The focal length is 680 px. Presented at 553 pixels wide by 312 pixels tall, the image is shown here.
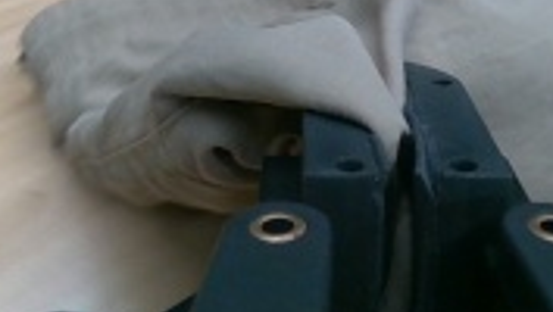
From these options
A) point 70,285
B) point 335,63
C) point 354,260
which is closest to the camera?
point 354,260

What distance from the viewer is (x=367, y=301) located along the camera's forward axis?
0.083 meters

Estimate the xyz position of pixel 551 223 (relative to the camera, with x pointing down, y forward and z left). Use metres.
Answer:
(0.007, 0.074, -0.030)

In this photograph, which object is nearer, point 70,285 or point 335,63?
point 335,63

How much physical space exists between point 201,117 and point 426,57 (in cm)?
4.9

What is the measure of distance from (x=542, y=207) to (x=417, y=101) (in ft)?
0.100

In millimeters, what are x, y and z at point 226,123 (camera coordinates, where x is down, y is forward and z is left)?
(-7, 141, 10)

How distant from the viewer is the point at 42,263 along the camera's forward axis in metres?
0.291

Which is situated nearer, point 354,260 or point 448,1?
point 354,260

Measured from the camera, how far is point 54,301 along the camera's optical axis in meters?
0.283

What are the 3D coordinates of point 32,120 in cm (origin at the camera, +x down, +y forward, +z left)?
(-1.8, 33.5, 11.8)

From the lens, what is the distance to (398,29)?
0.128m

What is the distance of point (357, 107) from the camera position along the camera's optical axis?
95 millimetres

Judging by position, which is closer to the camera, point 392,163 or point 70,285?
point 392,163

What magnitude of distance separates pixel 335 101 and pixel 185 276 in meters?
0.210

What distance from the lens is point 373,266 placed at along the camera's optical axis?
83 millimetres

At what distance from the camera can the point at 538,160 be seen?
142mm

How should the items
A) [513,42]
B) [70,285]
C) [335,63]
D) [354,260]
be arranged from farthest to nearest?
[70,285] > [513,42] > [335,63] > [354,260]

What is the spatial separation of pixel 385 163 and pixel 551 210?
0.023m

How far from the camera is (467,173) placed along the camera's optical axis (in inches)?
3.15

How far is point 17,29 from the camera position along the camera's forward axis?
14.54 inches
